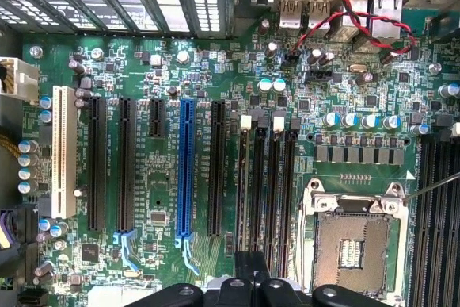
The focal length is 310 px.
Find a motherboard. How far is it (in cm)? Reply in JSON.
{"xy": [189, 152], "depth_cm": 20.9}
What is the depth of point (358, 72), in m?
0.21
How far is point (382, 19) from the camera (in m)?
0.17
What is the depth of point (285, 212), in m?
0.21
